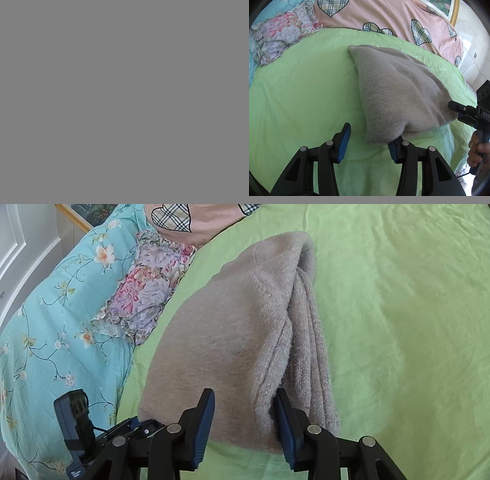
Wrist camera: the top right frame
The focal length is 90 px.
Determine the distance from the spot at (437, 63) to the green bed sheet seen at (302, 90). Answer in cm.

approx. 72.7 centimetres

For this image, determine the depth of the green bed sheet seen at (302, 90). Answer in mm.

approx. 153 millimetres

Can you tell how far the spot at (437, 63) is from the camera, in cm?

approx. 46.5 centimetres

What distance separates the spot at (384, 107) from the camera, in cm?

approx. 10.9 centimetres

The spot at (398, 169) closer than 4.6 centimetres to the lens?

nope

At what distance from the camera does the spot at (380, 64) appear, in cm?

approx. 15.3 centimetres

